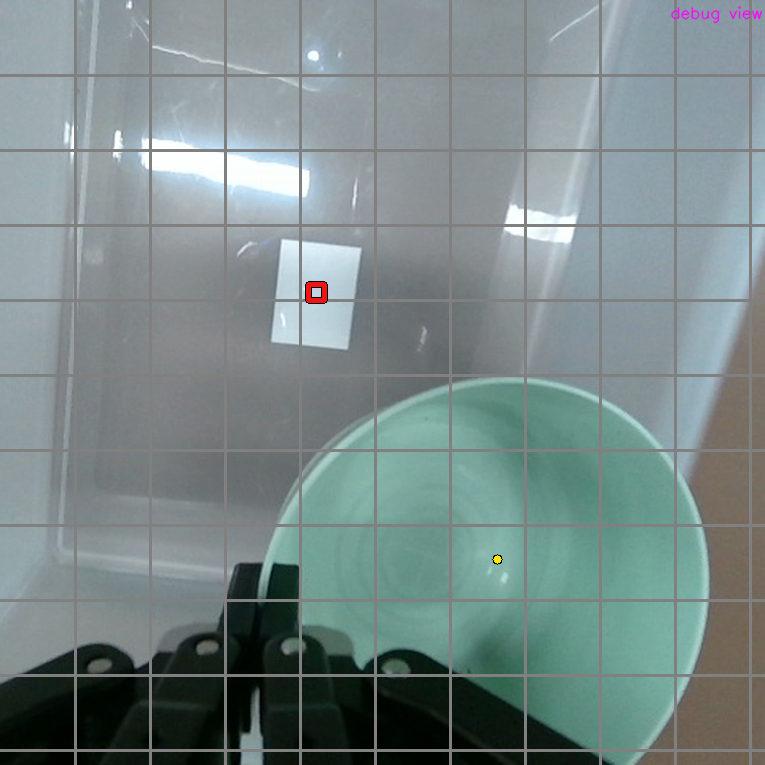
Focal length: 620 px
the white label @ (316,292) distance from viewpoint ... 11 in
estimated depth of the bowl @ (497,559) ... 8 in
